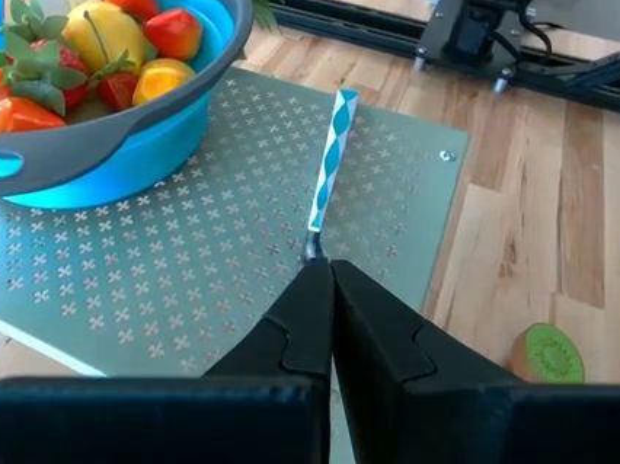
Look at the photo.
Moving the orange-red fruit near (x=172, y=28) so it sits at the bowl near (x=72, y=166): farther from the camera, or closer to the camera? closer
Is the width of the orange-red fruit near (x=172, y=28) under 0.7 in? Write 1 for yes and 0 for no. 0
To put the bowl near (x=72, y=166) at the orange-red fruit near (x=172, y=28), which way in the frame must it move? Answer with up or down. up
